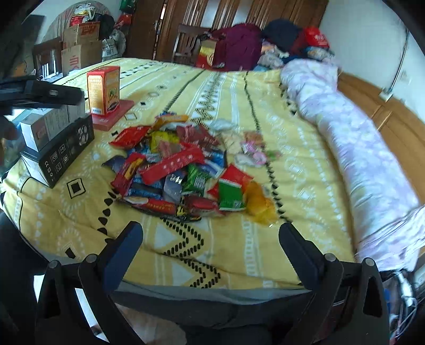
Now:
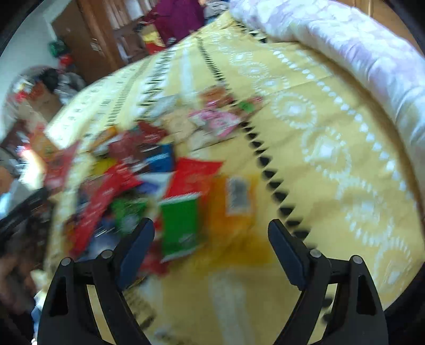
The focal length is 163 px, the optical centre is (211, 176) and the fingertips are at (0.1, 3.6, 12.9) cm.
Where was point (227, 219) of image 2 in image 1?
[265, 199]
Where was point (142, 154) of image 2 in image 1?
[209, 149]
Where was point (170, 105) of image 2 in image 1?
[227, 128]
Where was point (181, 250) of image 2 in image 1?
[232, 208]
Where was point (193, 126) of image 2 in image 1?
[240, 150]
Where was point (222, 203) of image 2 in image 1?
[260, 192]
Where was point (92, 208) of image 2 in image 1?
[170, 160]
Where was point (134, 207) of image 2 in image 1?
[203, 174]
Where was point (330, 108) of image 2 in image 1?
[315, 176]
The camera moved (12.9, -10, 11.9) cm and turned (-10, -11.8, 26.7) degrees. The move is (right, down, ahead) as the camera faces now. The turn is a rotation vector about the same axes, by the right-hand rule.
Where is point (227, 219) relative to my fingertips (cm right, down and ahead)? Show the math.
Same point in image 1: (265, 199)
Lens distortion: small
Without the rotation = (265, 199) rotated by (10, 11.8, -26.7) degrees = (303, 134)
Shift in y = 134 - 219 = -85 px
Pixels from centre = 134 - 176 = -42 px
Depth = (focal length × move down - pixels from centre × move ahead) / shift = (163 × (-10) - (-42) × 11.9) / (-85) = (-1630 - (-499.8)) / (-85) = -1130.2 / (-85) = 13.3 cm
Right of the camera = (x - centre x) × depth / focal length = (227 - 211) × 13.3 / 163 = 1.3 cm
Down from the camera = (y - centre y) × depth / focal length = (219 - 176) × 13.3 / 163 = 3.5 cm
Offset = (right, down, depth) - fingertips = (1.3, 3.5, 13.3) - (0.1, 3.6, 12.9) = (1.2, -0.1, 0.4) cm
Is that point where the fingertips would close? yes
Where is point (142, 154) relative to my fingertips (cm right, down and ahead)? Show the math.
Same point in image 1: (209, 149)
Lens distortion: small
Without the rotation = (209, 149) rotated by (10, 11.8, -26.7) degrees = (223, 115)
Shift in x = 223 - 142 = 81 px
Pixels from centre = 223 - 211 = 12 px
Depth = (focal length × move right - pixels from centre × move ahead) / shift = (163 × 12.9 - 12 × 11.9) / 81 = (2102.7 - 142.8) / 81 = 1959.9 / 81 = 24.2 cm
Right of the camera ≈ -11.0 cm
Down from the camera ≈ -3.5 cm
Offset = (right, down, depth) - fingertips = (-11.0, -3.5, 24.2) - (0.1, 3.6, 12.9) = (-11.1, -7.1, 11.3) cm
Is that point where the fingertips would close? no
